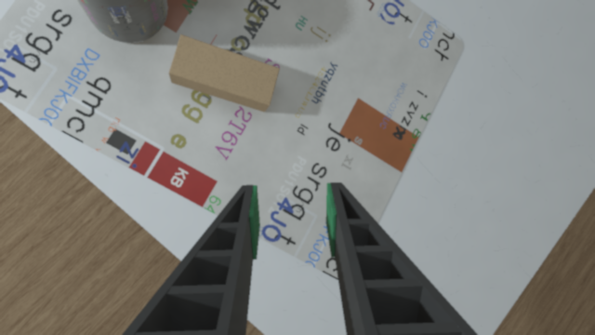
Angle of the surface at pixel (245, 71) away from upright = 90°
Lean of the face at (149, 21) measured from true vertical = 0°
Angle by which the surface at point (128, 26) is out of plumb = 0°
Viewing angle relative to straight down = 14°
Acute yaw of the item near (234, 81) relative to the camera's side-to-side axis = 15°
